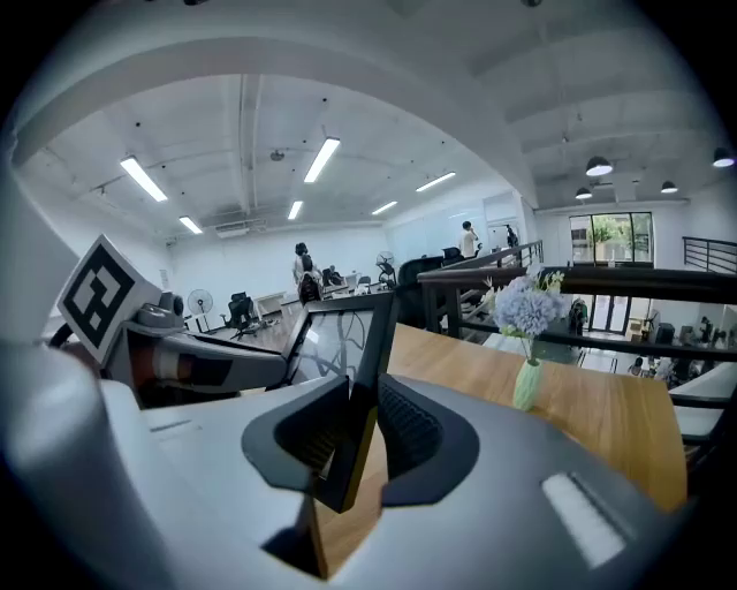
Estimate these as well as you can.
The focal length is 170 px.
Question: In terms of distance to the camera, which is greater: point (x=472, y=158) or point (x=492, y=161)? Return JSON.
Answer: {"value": "point (x=472, y=158)"}

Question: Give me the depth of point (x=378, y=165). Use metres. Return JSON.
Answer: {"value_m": 3.91}

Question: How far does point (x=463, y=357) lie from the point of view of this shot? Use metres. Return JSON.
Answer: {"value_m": 0.53}

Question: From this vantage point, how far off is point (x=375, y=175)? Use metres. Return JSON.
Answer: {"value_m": 4.45}

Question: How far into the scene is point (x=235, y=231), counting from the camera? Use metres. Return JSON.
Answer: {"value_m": 4.27}

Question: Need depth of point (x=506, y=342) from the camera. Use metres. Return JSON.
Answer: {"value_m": 1.40}

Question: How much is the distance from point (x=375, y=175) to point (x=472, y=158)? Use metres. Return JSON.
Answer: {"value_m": 2.74}

